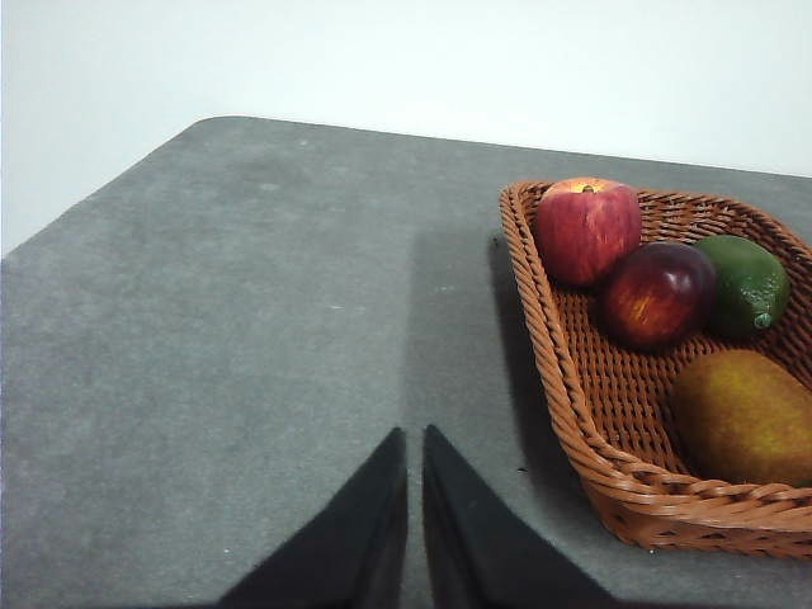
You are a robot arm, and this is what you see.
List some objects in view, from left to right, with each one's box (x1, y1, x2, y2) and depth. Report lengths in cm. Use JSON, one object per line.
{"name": "brown wicker basket", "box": [500, 181, 812, 560], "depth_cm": 30.7}
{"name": "red apple", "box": [533, 176, 642, 285], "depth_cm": 36.3}
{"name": "dark red apple", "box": [598, 241, 716, 350], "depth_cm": 31.7}
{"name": "brown mango", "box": [670, 349, 812, 486], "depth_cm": 24.8}
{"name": "green avocado", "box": [694, 235, 789, 340], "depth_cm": 33.7}

